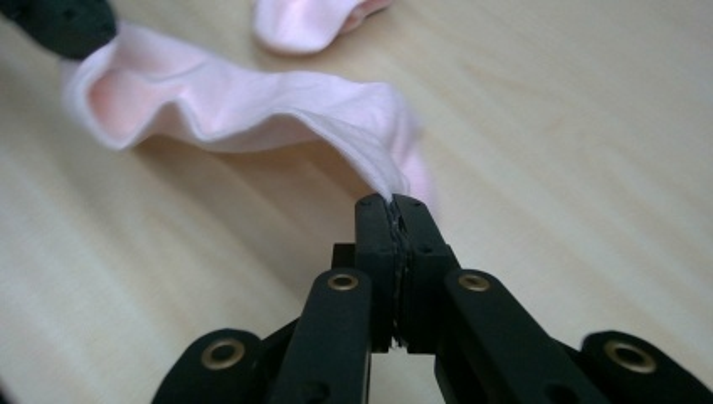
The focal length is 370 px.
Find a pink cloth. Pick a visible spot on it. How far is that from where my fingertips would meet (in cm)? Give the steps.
Where the fingertips would meet: pixel (384, 223), depth ~ 11.2 cm
Pink cloth: pixel (152, 88), depth ~ 14.4 cm
Forward = object depth - fingertip depth = 14.4 - 11.2 = 3.2 cm
Right of the fingertips ~ -9.0 cm
Down from the fingertips ~ -5.2 cm
Total distance = sqrt(forward**2 + right**2 + down**2) = sqrt(3.2**2 + (-9.0)**2 + (-5.2)**2) = 10.9 cm
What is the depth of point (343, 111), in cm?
16.1
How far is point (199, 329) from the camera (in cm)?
13.4
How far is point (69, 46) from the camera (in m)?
0.10
